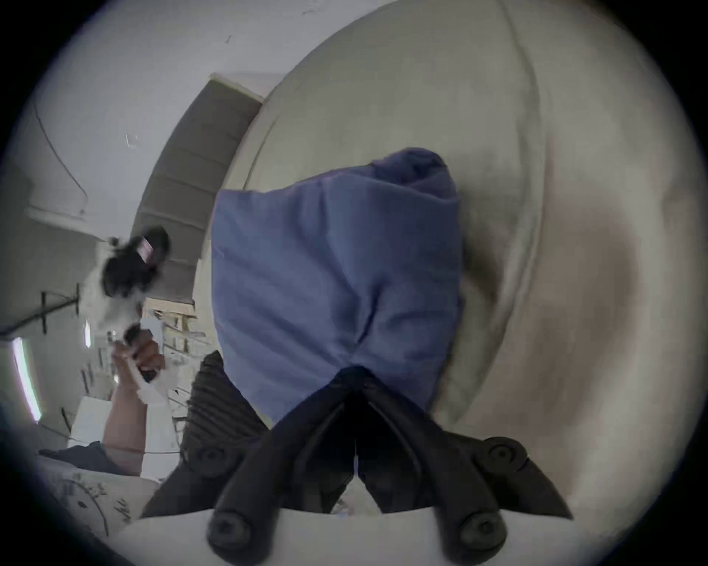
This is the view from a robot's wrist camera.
> What's the range from the camera to the point at (210,210)? (in inches) A rough figure will do. Leave out the unit.
29
> How much distance separates the camera from the point at (259,108)? (in inches) A rough figure will do. Leave out the unit.
31
> What distance separates the point at (491,273) from the camera? (in inches) A rough figure will do. Leave out the unit.
3
> Tell me the distance from the viewpoint to the point at (375,135). (in inches) A rough figure will do. Leave out the unit.
5
> Which has the larger depth value, the point at (197,149) or the point at (508,244)?
point at (197,149)
> Quick one: depth of the point at (499,296)? (in inches) A rough figure will do. Leave out the unit.
3
> Distance from the point at (197,149) to the point at (210,210)? (in inches) A rough figure will do. Leave out the unit.
12
> Give the 3D distance separating the point at (375,135) and the point at (508,244). (in inches) A rough figure will do. Leave out the unit.
5
